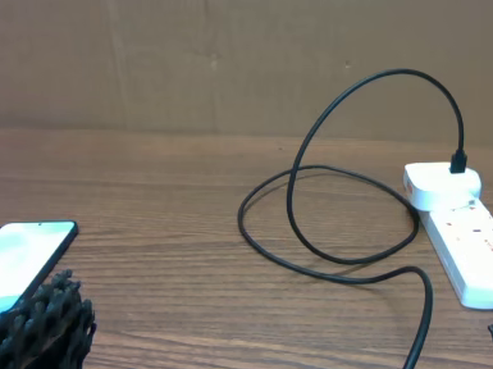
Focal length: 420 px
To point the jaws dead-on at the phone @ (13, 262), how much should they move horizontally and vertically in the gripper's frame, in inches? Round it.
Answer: left: 10 inches, then down: 7 inches
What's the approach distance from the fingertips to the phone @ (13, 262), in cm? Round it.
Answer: 22 centimetres
